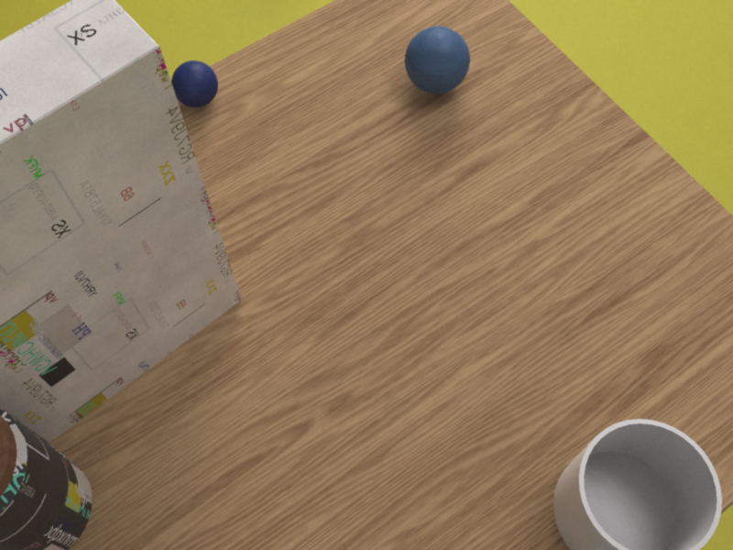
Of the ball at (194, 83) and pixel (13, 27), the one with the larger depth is pixel (13, 27).
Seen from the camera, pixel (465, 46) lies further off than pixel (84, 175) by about 29 cm.
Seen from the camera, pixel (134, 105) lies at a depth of 40 cm.
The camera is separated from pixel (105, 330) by 53 cm.
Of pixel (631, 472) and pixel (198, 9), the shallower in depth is pixel (631, 472).
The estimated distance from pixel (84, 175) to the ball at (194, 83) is 30 cm.
